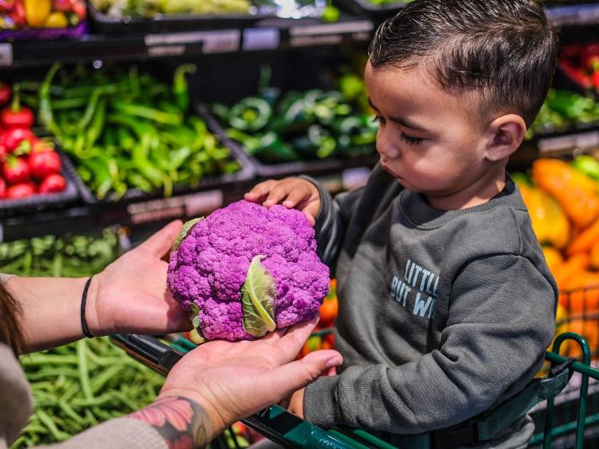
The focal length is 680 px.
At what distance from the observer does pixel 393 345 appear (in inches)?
53.7

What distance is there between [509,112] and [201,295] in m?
0.65

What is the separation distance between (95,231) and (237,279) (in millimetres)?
1386

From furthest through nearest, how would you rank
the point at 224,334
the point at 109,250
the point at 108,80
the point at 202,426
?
the point at 108,80 > the point at 109,250 > the point at 224,334 > the point at 202,426

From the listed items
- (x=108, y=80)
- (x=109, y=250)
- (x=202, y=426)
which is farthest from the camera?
(x=108, y=80)

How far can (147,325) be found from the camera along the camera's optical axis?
1401mm

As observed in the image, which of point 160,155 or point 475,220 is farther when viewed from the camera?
point 160,155

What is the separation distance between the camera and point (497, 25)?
1.19 meters

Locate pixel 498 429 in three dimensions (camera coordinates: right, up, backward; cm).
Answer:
(38, -39, -130)

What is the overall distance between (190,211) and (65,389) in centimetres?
87

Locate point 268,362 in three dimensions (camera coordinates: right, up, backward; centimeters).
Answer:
(-5, -24, -118)

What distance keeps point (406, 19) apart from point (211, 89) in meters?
2.11

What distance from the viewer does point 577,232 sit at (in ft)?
8.93

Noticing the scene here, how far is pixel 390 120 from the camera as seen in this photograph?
1.25 meters

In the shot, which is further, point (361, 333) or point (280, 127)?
point (280, 127)

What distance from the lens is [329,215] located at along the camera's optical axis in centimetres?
155

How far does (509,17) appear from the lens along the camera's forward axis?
1.21 meters

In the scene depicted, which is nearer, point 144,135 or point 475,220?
point 475,220

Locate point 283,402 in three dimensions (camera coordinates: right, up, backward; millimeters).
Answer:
(-34, -372, -1427)

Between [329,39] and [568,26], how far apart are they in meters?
1.30

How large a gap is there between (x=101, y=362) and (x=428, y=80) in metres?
1.30

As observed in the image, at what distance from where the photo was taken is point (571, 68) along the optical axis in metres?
3.62

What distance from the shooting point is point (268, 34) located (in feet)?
8.52
